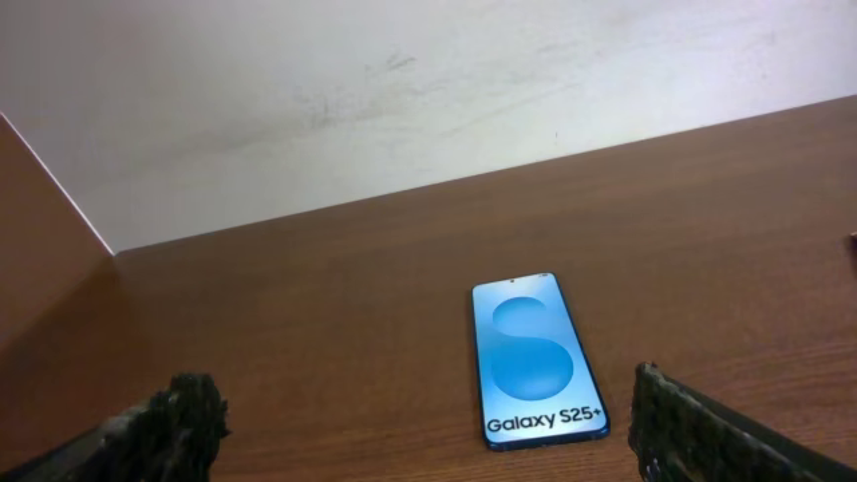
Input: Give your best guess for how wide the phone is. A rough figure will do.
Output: 8 centimeters.
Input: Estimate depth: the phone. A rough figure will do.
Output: 28 centimeters.
